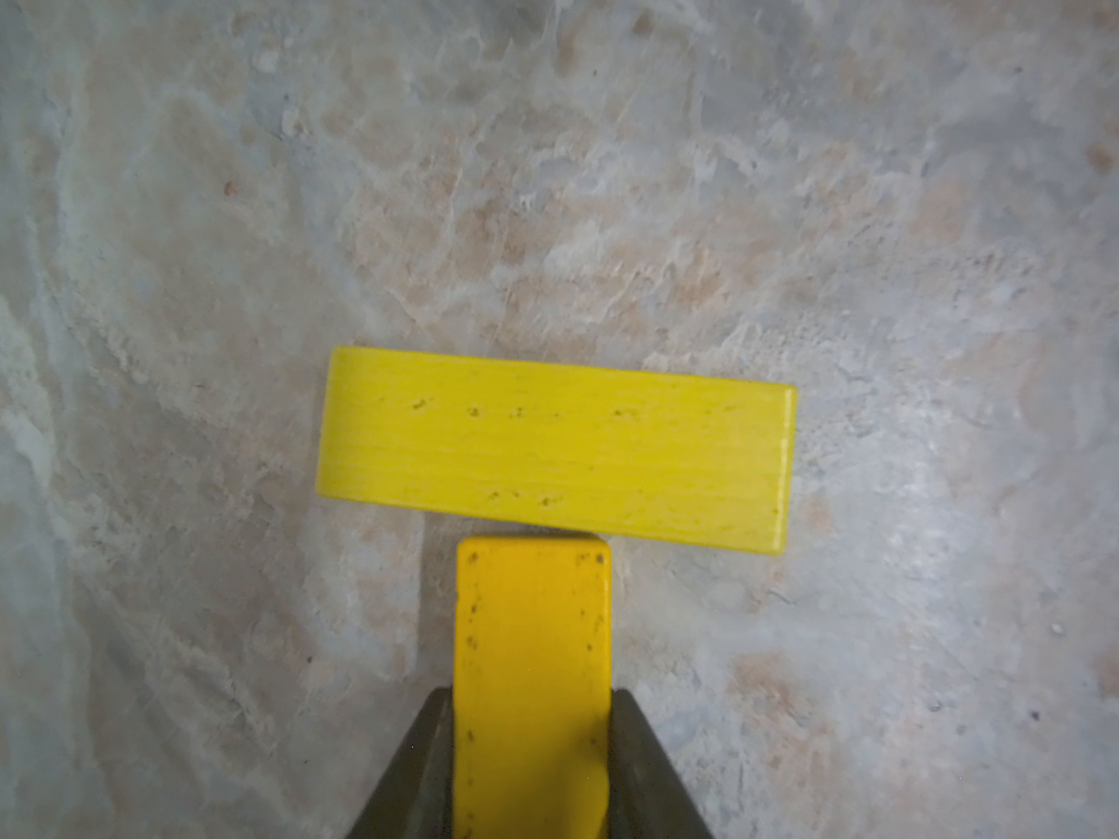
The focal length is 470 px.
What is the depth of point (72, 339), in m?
0.110
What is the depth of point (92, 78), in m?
0.112
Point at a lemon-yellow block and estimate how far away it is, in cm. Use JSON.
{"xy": [553, 450], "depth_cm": 8.6}
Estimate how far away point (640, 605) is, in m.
0.094
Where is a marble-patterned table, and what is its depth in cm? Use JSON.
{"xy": [100, 287], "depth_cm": 11.0}
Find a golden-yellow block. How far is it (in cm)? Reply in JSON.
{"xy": [532, 623], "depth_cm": 8.4}
